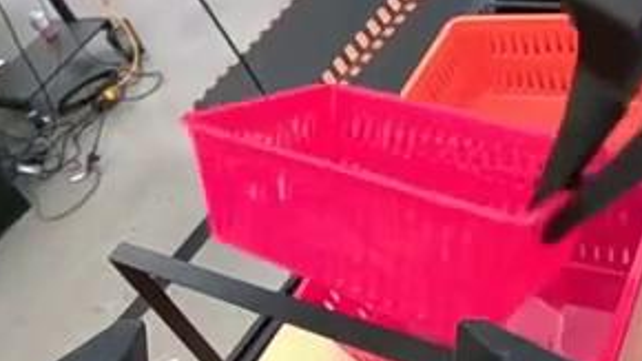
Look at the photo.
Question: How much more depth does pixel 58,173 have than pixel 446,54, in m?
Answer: 2.26 m

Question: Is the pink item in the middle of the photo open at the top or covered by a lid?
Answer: It is open at the top.

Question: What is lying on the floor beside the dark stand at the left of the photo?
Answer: A tangle of cables

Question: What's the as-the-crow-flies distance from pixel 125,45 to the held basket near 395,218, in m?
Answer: 3.20 m

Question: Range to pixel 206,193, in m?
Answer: 0.32 m

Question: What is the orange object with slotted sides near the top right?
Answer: A plastic basket

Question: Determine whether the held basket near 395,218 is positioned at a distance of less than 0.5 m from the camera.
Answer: yes

